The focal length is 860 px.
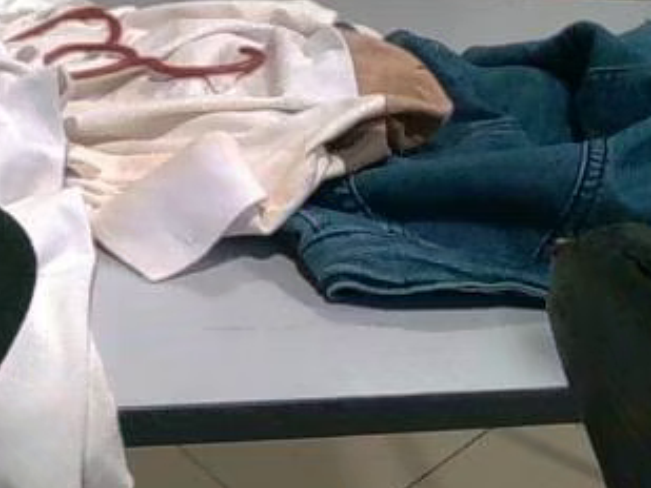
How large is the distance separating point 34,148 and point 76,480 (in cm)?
17.7

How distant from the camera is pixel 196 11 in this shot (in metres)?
0.63

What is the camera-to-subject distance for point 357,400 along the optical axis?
0.30m

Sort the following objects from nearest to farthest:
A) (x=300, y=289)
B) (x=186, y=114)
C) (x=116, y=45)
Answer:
(x=300, y=289) < (x=186, y=114) < (x=116, y=45)

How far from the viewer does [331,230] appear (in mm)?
360

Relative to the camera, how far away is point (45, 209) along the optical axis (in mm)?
348

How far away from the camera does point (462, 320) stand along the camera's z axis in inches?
13.74

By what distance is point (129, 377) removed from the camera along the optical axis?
289 mm

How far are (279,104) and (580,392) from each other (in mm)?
358

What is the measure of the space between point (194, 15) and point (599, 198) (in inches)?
14.36

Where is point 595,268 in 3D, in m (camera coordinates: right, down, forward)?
(0.029, 0.002, 0.097)

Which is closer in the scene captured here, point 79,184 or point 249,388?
point 249,388

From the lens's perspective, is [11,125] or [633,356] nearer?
[633,356]

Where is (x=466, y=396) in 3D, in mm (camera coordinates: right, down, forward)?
(48, 53, 308)

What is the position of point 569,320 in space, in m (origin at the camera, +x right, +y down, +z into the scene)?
(0.028, 0.009, 0.103)

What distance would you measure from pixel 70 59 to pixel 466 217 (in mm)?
299

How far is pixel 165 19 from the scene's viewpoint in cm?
63.7

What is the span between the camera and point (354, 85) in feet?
1.56

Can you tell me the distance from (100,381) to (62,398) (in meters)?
0.01

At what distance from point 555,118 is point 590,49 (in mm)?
45

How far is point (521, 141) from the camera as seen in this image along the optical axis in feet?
1.62

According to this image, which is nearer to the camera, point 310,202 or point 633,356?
point 633,356

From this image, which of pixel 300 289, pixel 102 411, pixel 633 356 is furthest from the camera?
pixel 300 289
